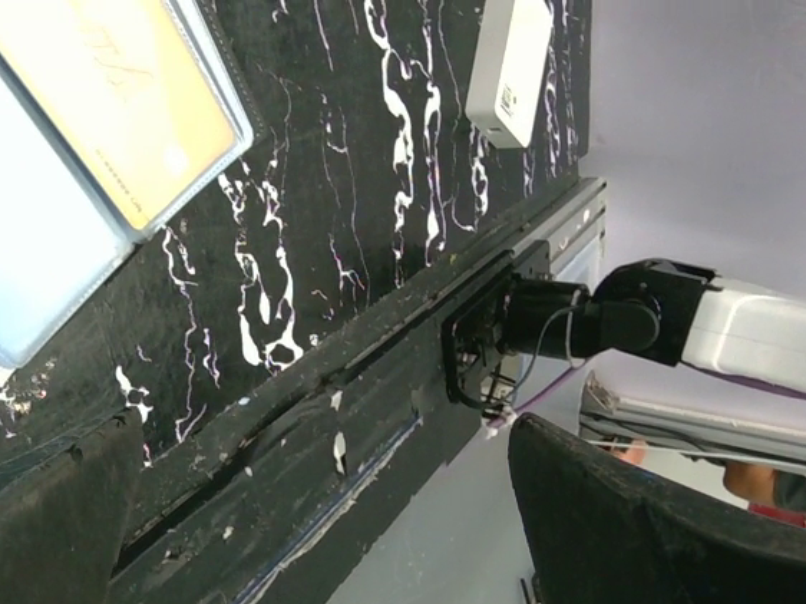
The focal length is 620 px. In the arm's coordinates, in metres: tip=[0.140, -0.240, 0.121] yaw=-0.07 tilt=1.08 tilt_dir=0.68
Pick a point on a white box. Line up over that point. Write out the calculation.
White box: at (498, 85)
Spot straight below the gripper: (65, 357)
Error right in the picture ≈ 0.309 m
Error up in the picture ≈ 0.129 m
Picture right, in the arm's axes = (cos(yaw), sin(yaw)) = (cos(-0.07), sin(-0.07)) = (0.998, -0.070)
Picture up, in the arm's axes = (-sin(yaw), cos(yaw)) = (0.070, 0.998)
Move = error right × picture right + error up × picture up = 0.309 × (0.998, -0.070) + 0.129 × (0.070, 0.998) = (0.317, 0.107) m
New position = tip + move = (0.140, -0.240) + (0.317, 0.107) = (0.457, -0.133) m
Length of the move = √(0.317² + 0.107²) = 0.335 m
Already lined up (within 0.02 m)? 0.335 ≥ 0.02, so no
